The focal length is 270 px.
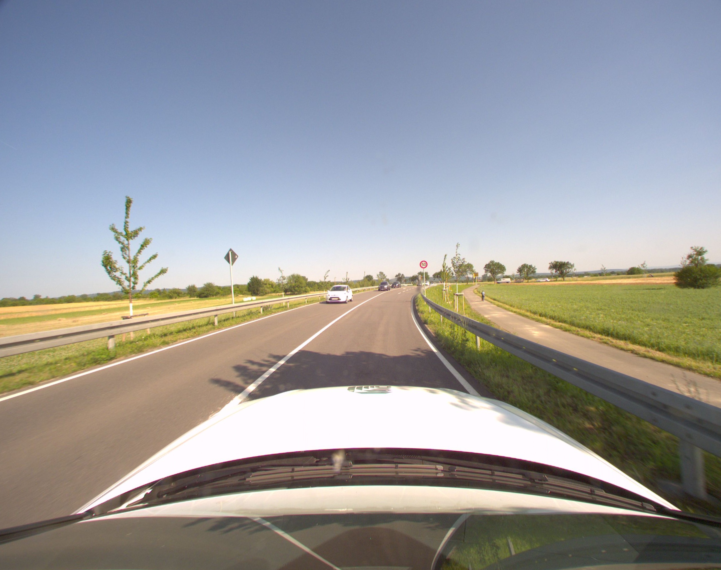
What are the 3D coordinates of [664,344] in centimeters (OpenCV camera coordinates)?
(1249, 251, 1126)

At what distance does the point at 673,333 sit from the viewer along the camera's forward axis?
12735 mm

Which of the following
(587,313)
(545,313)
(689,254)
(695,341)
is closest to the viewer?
(695,341)

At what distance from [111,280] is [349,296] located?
49.6 feet

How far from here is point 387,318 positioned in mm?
11722

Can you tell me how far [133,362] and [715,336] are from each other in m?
21.0

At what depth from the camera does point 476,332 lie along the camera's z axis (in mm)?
5609

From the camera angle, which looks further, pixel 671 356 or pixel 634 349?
pixel 634 349

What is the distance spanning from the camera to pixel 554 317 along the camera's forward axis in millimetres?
20336

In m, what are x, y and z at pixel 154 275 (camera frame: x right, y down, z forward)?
(-8.26, -0.30, 10.56)

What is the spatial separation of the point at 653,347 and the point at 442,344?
11449 mm

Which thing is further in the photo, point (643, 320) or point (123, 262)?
point (643, 320)

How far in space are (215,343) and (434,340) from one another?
579 centimetres

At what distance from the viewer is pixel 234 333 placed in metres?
8.58

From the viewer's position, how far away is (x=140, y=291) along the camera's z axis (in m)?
9.85

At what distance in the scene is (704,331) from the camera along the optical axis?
12.6 m

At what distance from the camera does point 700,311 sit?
54.9ft

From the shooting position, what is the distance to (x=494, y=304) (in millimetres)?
34912

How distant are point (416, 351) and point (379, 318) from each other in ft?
18.8

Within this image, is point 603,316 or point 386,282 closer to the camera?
point 603,316

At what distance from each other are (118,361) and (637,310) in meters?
29.2

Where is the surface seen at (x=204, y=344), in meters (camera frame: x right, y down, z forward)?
(-4.16, 1.56, 6.97)

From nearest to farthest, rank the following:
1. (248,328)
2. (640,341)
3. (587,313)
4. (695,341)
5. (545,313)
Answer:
1. (248,328)
2. (695,341)
3. (640,341)
4. (587,313)
5. (545,313)
